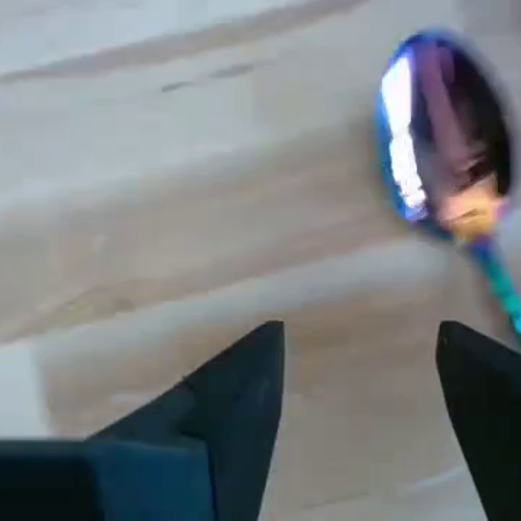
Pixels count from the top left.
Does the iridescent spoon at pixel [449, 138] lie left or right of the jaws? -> right
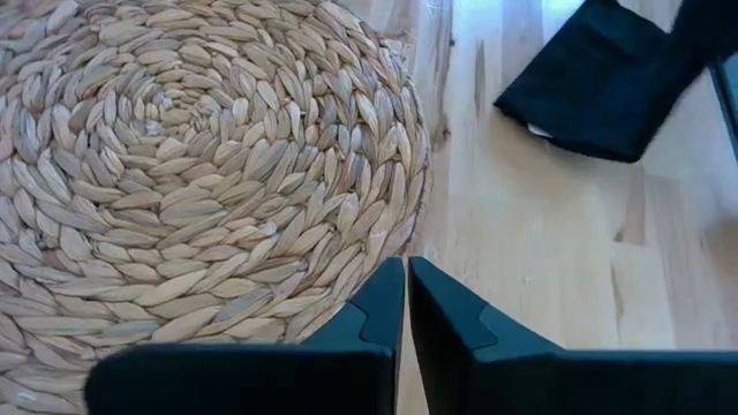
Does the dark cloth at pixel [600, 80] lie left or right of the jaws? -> right
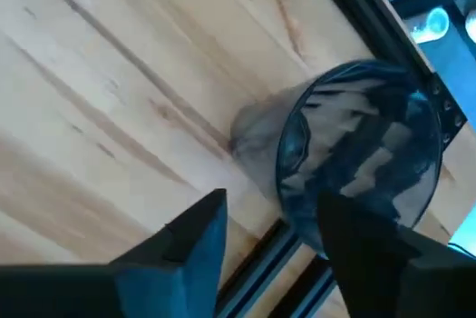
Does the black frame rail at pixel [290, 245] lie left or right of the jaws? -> right
